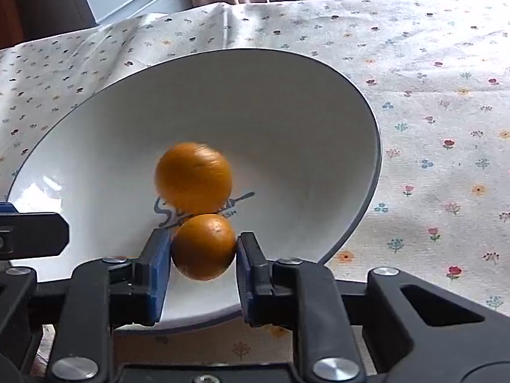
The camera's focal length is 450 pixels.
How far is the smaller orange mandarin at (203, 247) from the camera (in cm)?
14.1
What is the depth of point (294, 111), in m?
0.264
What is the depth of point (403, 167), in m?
0.233
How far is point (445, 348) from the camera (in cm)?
5.6
